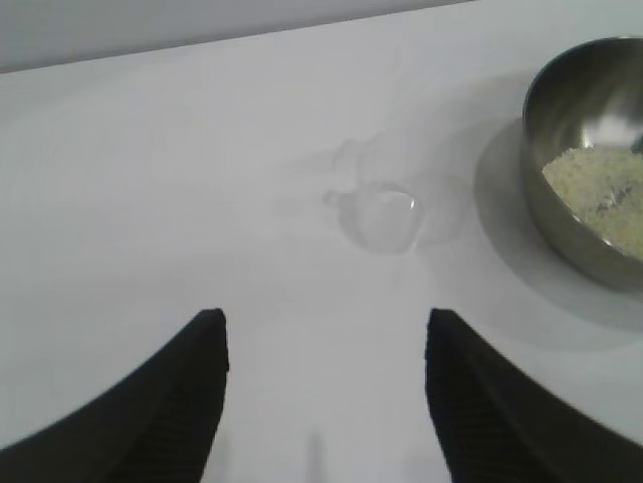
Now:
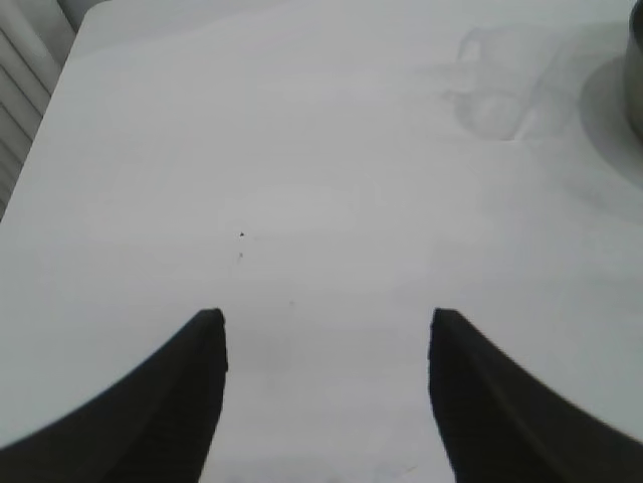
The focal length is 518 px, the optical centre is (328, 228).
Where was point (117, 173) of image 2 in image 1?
out of view
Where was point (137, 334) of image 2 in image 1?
out of view
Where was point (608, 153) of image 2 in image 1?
[511, 258]
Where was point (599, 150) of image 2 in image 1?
[501, 255]
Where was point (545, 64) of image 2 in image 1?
[432, 142]
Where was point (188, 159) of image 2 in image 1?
[4, 345]
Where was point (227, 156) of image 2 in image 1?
[58, 332]
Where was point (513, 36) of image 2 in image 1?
[394, 106]
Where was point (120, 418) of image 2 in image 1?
on the gripper
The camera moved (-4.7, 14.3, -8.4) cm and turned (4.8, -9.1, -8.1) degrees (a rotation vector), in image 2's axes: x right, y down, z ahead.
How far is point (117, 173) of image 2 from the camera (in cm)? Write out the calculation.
Match in image 1: out of view, so can't triangulate
Depth ≈ 45.3 cm
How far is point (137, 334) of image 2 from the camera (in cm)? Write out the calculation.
Match in image 1: out of view, so can't triangulate
Depth ≈ 36.7 cm
